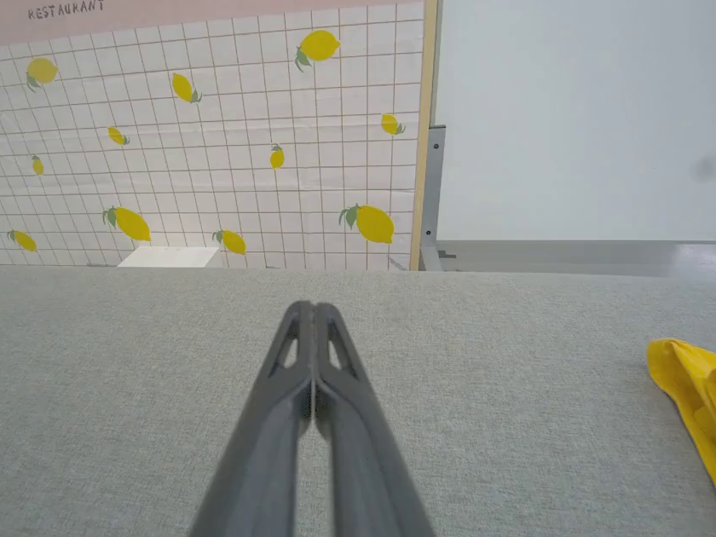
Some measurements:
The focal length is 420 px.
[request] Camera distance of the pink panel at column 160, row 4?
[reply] Approx. 749mm
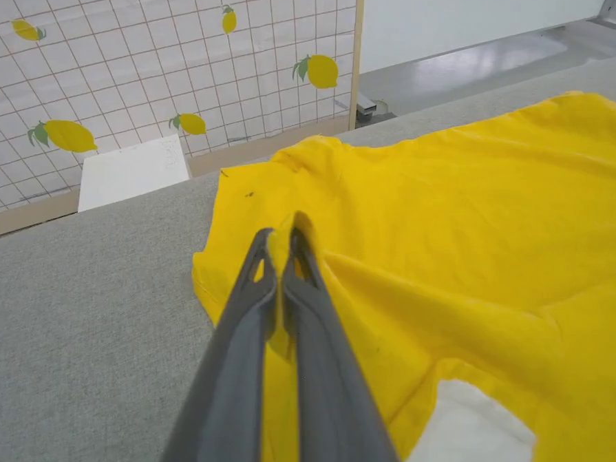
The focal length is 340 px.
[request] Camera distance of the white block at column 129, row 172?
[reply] Approx. 672mm
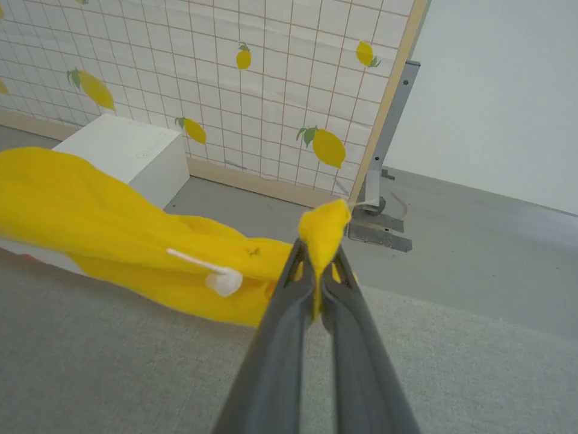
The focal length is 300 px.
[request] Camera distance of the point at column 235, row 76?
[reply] Approx. 630mm
